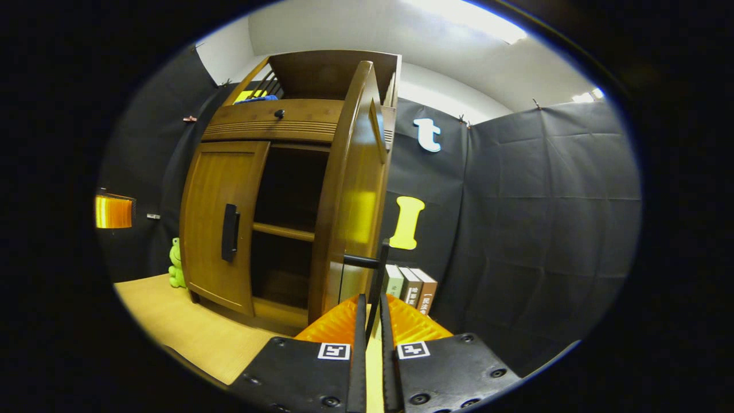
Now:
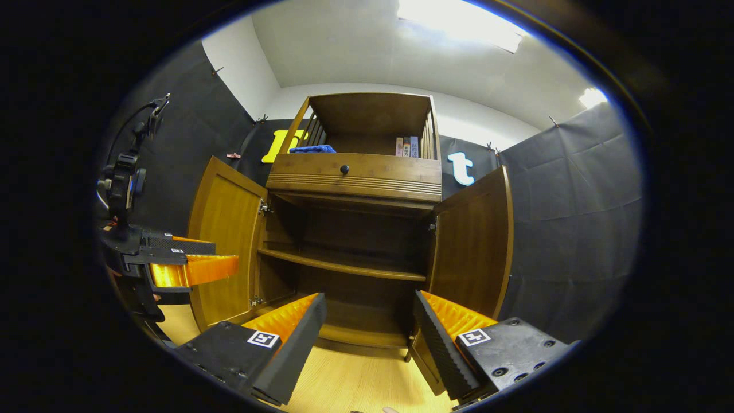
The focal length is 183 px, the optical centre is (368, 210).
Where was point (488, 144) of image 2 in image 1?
[461, 116]
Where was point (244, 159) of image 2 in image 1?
[199, 122]
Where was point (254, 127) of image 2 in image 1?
[216, 91]
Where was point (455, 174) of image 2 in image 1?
[419, 139]
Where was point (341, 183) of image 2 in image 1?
[273, 129]
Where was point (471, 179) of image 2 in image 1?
[437, 146]
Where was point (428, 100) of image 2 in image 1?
[394, 58]
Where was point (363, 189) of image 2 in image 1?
[296, 134]
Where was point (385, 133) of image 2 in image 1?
[345, 91]
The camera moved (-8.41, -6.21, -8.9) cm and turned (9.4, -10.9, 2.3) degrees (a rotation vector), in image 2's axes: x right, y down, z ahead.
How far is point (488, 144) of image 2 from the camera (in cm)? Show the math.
In image 1: (461, 116)
Lens distortion: too large to triangulate
Estimated depth ≈ 118.6 cm
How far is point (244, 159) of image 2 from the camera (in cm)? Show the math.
In image 1: (199, 122)
Lens distortion: too large to triangulate
Estimated depth ≈ 101.2 cm
